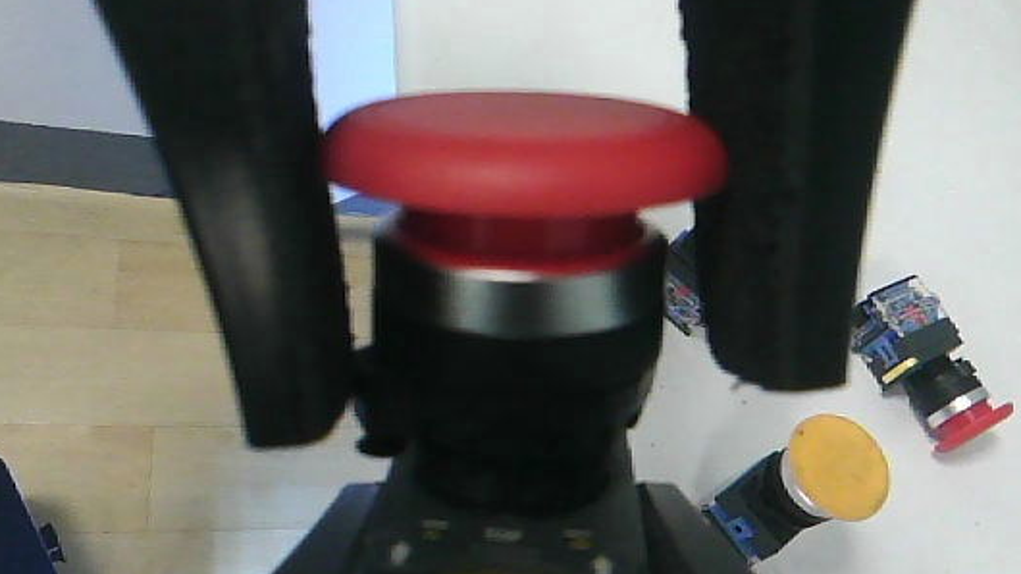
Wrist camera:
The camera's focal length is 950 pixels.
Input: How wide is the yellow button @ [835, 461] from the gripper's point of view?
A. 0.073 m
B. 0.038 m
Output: B
